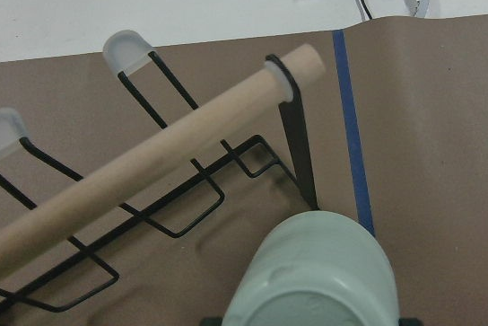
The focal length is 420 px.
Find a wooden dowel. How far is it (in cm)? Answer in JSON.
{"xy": [42, 227], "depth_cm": 13.1}
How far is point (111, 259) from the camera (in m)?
0.301
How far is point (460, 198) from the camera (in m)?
0.300
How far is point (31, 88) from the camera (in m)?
0.383
